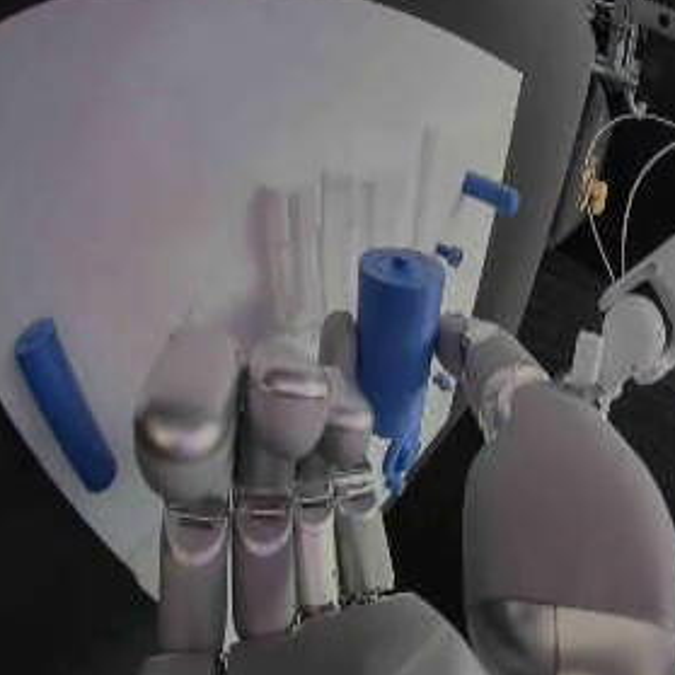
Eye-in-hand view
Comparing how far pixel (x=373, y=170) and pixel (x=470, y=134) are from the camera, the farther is pixel (x=470, y=134).
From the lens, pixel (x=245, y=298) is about 14cm away.
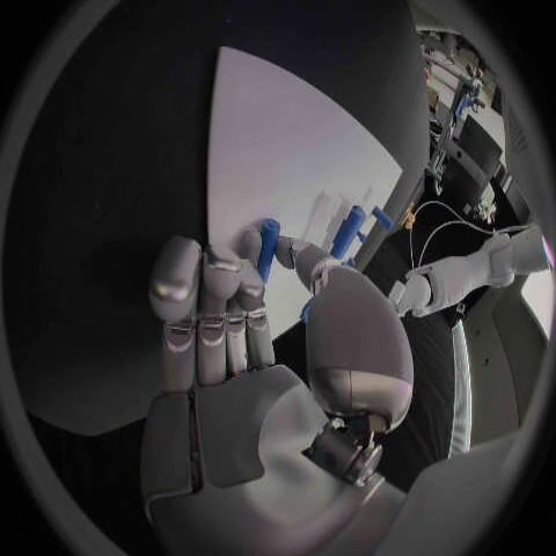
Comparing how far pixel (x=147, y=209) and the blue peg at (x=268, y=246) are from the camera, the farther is the blue peg at (x=268, y=246).
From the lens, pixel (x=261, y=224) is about 12cm away.
